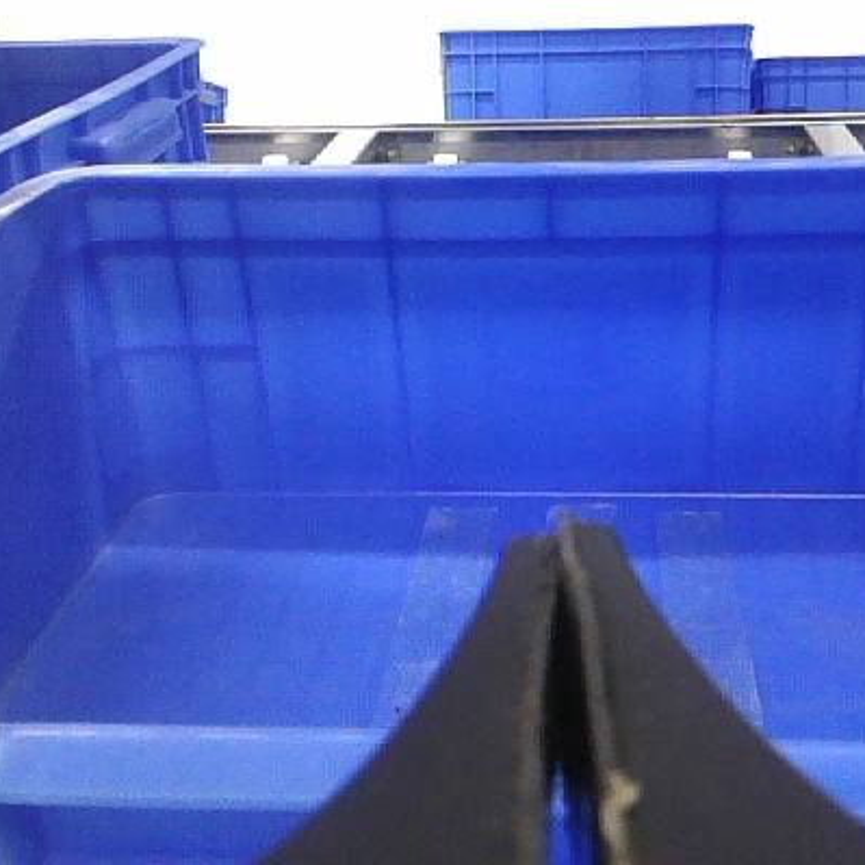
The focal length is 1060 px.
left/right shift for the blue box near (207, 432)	Left 0.153 m
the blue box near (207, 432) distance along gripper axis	0.337 m
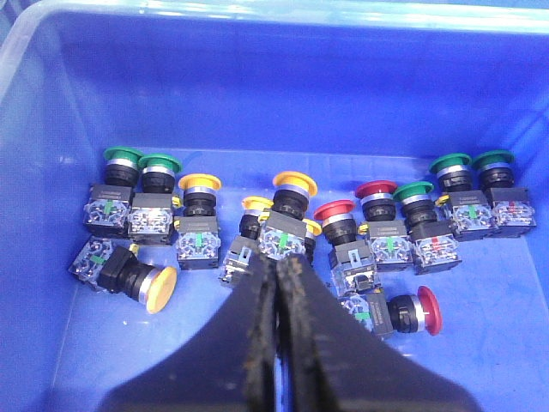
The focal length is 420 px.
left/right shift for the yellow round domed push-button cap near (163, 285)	Left 0.084 m
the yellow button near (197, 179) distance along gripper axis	0.253 m
